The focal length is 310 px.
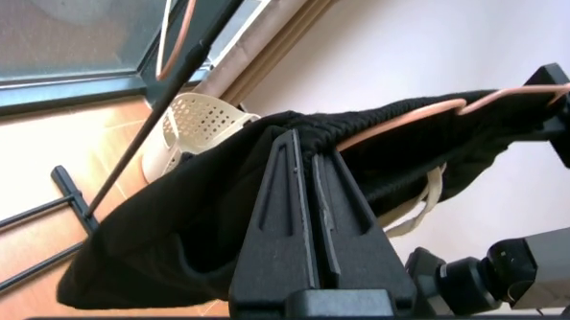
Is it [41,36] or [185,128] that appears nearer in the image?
[41,36]

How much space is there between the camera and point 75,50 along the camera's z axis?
1128 mm

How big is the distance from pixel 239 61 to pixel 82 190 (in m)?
0.82

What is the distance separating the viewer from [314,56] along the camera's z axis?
60.48 inches

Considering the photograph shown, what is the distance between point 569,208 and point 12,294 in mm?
1853

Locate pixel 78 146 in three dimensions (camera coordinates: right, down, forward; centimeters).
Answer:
(-77.5, -5.2, 115.0)

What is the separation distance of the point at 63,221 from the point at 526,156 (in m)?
1.69

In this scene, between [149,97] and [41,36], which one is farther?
[149,97]

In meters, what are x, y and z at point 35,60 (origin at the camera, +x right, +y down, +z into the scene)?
(-0.864, -0.344, 1.052)

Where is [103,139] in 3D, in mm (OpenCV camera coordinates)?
(-728, -83, 1232)

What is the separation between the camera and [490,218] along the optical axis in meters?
1.33

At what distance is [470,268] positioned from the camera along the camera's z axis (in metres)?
0.53

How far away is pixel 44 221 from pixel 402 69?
56.82 inches

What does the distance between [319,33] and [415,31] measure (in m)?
0.43

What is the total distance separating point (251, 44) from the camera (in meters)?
1.35

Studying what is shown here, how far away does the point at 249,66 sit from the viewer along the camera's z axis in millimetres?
1478

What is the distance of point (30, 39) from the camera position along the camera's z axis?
971mm

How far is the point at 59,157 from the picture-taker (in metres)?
1.08

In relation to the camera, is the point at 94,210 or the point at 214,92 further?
the point at 214,92

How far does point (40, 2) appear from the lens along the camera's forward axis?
886 mm

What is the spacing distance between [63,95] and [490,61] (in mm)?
1635
